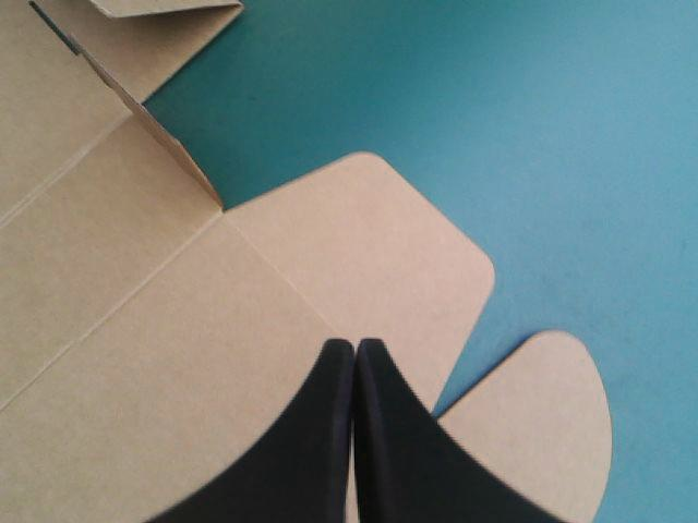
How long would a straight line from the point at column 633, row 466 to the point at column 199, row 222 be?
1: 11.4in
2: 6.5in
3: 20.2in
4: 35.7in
1
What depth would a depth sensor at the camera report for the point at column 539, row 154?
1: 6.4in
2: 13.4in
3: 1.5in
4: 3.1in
2
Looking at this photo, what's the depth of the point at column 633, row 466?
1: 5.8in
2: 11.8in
2
